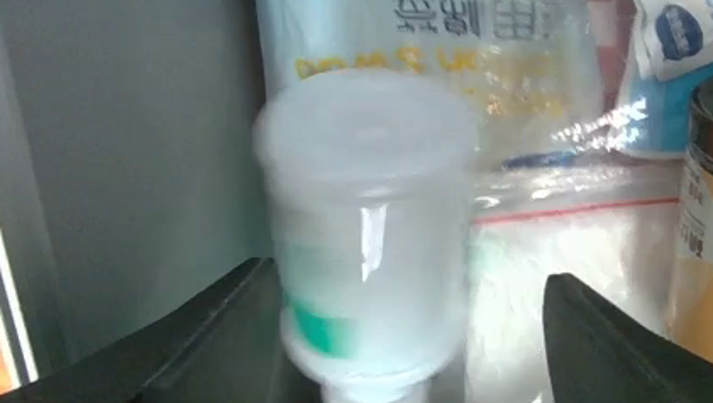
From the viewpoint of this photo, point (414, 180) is 0.14 m away.
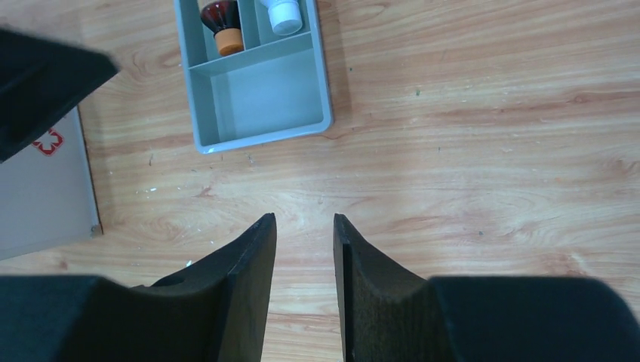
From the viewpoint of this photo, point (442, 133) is 0.29 m away.
